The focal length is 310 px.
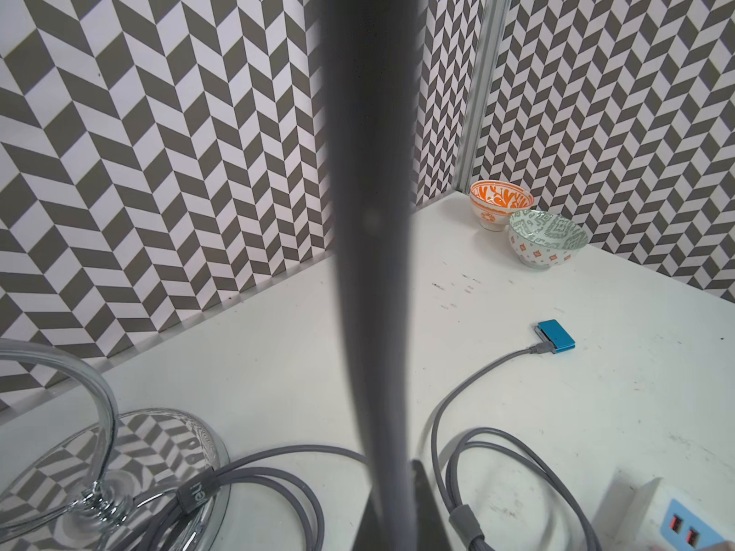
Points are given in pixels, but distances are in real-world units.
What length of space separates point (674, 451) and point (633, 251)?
1.410 ft

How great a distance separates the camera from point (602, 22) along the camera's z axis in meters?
0.496

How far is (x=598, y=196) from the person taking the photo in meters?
0.577

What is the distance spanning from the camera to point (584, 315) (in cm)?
39.8

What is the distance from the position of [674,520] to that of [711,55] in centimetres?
58.3

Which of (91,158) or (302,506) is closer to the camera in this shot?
(302,506)

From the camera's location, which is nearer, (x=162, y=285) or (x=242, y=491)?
(x=242, y=491)

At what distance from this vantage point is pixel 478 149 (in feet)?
2.289

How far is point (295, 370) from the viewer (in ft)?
1.058

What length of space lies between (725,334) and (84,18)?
734 mm

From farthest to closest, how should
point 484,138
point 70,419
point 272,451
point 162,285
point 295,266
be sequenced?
point 484,138 > point 295,266 > point 162,285 > point 70,419 > point 272,451

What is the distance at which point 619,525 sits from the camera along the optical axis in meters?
0.217

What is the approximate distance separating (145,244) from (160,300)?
65mm

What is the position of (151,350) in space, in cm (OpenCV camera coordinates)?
(-22.8, 7.7, 33.9)

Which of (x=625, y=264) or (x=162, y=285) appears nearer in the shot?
(x=162, y=285)

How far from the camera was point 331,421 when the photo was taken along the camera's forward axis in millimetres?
280

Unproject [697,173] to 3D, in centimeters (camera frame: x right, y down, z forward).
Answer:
(53.2, -15.6, 47.8)

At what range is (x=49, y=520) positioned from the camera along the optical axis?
0.676ft

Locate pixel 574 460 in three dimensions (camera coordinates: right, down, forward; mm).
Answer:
(184, 154, 254)

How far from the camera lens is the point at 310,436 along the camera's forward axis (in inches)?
10.59

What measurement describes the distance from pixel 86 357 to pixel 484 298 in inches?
18.01

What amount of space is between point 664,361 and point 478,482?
0.290 metres

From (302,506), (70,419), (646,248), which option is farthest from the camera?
(646,248)
